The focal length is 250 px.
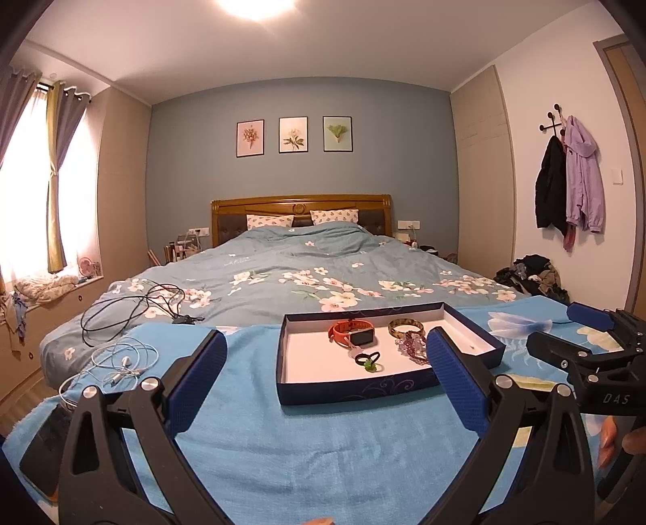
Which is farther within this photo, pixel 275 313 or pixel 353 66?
pixel 353 66

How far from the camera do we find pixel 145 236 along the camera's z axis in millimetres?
2335

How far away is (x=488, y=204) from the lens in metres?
1.969

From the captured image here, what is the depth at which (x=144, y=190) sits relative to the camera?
7.396 ft

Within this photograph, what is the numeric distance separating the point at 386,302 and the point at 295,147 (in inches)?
81.81

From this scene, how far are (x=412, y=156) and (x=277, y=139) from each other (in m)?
1.423

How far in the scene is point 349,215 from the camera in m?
2.220

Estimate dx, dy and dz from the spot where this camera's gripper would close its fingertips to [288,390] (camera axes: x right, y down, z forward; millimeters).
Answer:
(-38, 99, 99)

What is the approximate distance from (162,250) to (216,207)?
0.883 meters

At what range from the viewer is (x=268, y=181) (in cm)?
235.4

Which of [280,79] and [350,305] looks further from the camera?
[280,79]

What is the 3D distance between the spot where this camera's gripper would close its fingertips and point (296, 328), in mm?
289

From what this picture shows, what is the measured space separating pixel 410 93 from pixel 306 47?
1.285m

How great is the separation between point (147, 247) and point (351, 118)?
269.6cm

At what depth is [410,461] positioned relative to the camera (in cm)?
15.0

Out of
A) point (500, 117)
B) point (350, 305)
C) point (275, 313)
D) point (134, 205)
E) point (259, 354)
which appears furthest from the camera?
point (134, 205)

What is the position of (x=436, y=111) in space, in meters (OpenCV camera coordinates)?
(1.261, -1.700, 2.270)

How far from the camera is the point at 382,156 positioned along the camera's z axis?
2356 millimetres

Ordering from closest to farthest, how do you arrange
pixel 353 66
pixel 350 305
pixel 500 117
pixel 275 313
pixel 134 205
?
1. pixel 275 313
2. pixel 350 305
3. pixel 500 117
4. pixel 353 66
5. pixel 134 205

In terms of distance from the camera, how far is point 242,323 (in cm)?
55.7

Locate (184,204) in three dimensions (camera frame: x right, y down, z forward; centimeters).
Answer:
(-153.7, -61.1, 234.3)

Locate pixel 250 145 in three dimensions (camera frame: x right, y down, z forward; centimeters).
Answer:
(-77.4, -117.8, 227.1)

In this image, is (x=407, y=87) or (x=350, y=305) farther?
(x=407, y=87)

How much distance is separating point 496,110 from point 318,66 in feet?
5.830

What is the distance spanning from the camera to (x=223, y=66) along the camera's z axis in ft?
5.604

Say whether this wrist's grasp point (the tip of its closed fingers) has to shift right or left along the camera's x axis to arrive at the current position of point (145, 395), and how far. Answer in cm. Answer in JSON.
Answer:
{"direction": "left", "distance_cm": 5.6}

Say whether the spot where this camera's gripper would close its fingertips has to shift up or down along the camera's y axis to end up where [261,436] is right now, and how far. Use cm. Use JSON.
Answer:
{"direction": "down", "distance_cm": 13.0}
